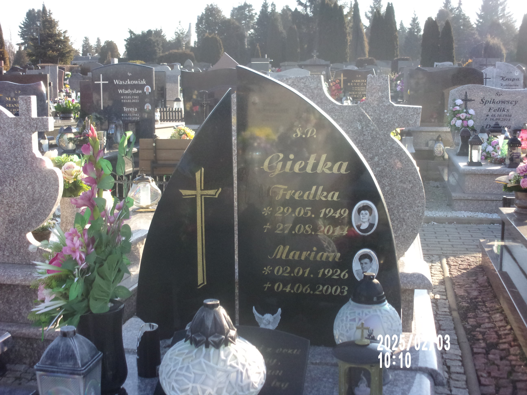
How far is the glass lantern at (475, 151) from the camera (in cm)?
814.4
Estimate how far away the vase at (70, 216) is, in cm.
473.1
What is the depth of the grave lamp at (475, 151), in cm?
814.4
